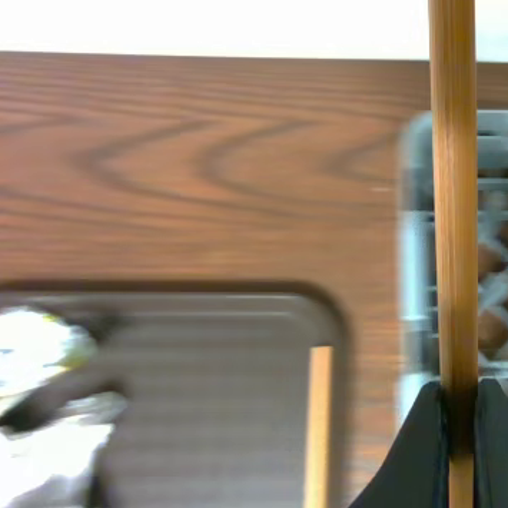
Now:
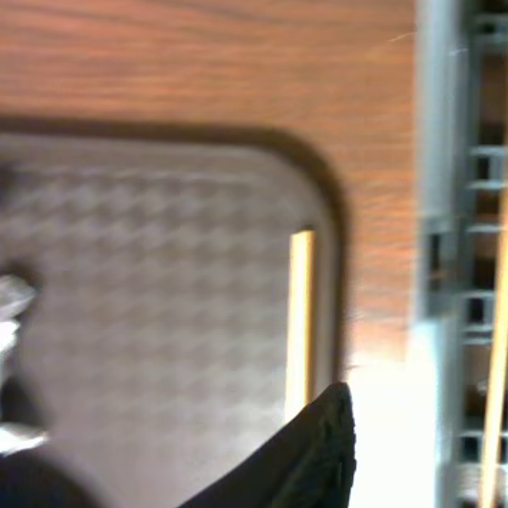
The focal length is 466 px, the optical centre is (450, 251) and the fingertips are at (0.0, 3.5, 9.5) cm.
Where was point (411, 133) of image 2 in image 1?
[392, 282]
